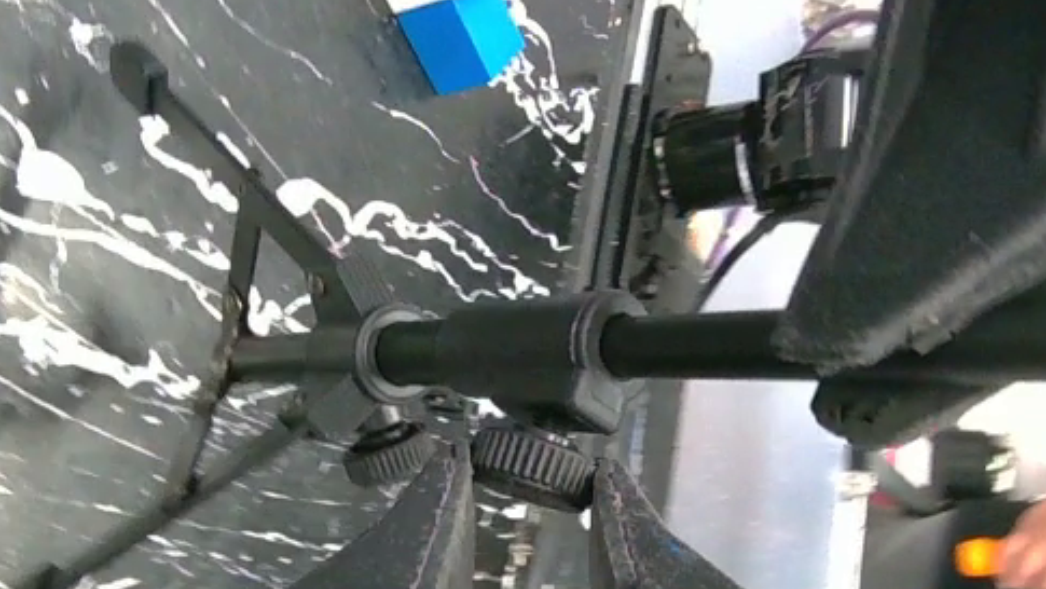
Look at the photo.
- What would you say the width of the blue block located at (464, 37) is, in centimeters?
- 4.4 cm
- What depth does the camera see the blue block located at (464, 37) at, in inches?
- 13.6 in
